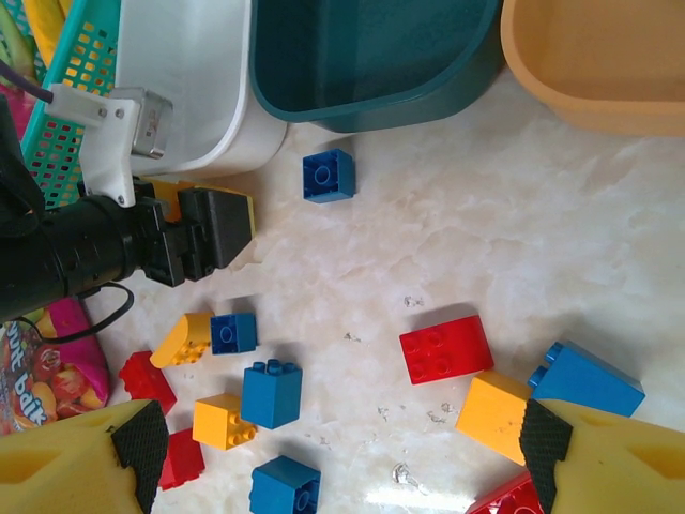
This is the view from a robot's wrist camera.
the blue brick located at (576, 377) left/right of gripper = Right
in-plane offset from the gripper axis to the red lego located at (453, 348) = 2.6 inches to the right; 3.2 inches down
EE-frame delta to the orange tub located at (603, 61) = 5.7 inches to the right; 2.8 inches up; 7.3 inches forward
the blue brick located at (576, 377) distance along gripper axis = 3.5 inches
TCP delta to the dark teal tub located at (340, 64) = 0.0 inches to the left; 2.7 inches up; 11.3 inches forward
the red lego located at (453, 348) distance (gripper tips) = 6.6 inches
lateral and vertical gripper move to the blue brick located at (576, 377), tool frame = 4.4 inches to the right; 2.6 inches down
